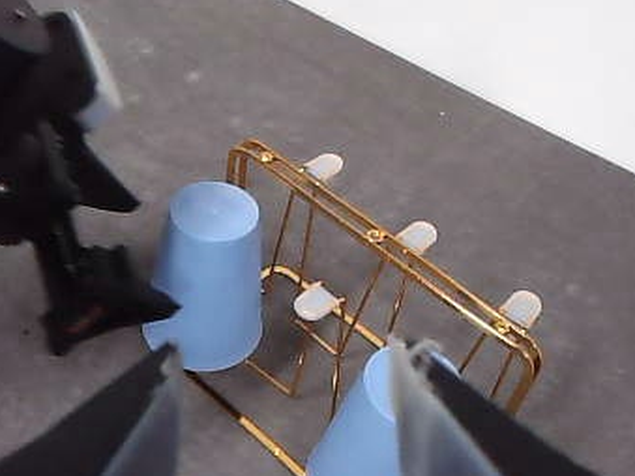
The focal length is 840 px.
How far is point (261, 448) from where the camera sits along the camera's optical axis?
57.5 centimetres

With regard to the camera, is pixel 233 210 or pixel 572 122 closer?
pixel 233 210

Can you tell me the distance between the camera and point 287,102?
837mm

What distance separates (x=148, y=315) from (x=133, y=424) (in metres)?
0.41

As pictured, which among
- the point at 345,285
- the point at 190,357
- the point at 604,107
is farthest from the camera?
the point at 604,107

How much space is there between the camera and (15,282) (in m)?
0.63

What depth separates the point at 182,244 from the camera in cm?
50.0

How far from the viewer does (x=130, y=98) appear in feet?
2.62

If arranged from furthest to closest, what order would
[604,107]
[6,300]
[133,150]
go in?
[604,107]
[133,150]
[6,300]

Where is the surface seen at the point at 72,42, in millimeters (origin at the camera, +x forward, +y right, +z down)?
(399, -117, -94)

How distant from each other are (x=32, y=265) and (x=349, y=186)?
28.5cm

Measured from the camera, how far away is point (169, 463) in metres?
0.12

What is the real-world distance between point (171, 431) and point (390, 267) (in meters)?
0.60

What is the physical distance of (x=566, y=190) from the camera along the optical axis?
2.678 ft

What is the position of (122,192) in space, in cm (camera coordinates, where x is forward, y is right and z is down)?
(52.3, -12.1, -2.9)

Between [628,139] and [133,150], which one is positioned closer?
[133,150]

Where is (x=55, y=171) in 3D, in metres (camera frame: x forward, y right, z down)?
(0.408, -0.128, -0.032)

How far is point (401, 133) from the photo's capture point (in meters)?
0.83

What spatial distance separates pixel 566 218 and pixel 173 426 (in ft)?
2.35

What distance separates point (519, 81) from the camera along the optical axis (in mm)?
870

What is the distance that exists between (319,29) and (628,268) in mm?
421

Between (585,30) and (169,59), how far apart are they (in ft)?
1.34

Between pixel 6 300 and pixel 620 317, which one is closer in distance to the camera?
pixel 6 300
